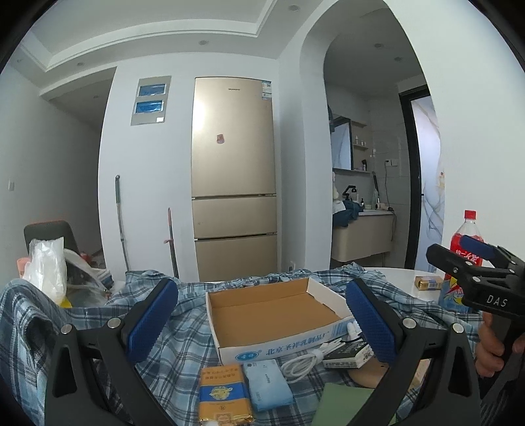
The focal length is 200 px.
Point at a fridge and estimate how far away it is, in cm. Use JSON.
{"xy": [234, 202], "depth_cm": 121.0}
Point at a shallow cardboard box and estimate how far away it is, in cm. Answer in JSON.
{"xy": [266, 321], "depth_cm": 34.6}
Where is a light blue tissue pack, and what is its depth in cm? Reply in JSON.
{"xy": [270, 391], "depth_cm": 16.2}
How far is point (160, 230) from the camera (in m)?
1.554
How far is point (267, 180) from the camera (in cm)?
125.3
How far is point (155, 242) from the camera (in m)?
1.551
